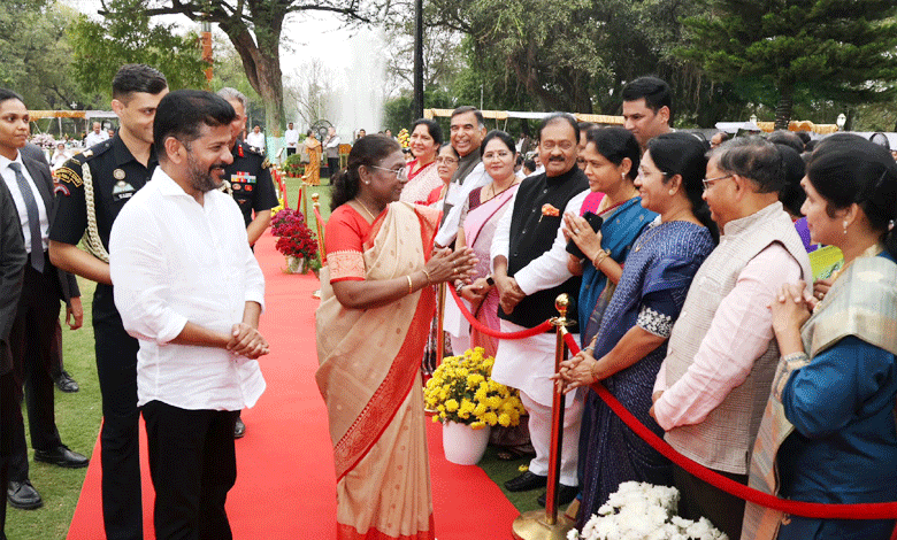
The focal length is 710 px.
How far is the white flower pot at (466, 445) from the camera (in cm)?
443.8
